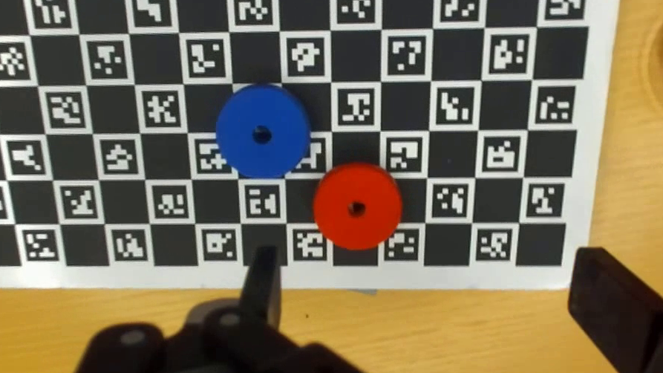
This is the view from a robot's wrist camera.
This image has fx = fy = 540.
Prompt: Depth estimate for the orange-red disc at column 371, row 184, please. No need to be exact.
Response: 9 inches

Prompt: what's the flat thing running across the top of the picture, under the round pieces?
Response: it's a black and white checkered board with little square markers printed on it.

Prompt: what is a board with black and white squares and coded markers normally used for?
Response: calibrating cameras

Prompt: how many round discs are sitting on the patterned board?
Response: two discs

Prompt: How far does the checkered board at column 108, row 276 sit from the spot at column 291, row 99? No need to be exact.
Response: 5 inches

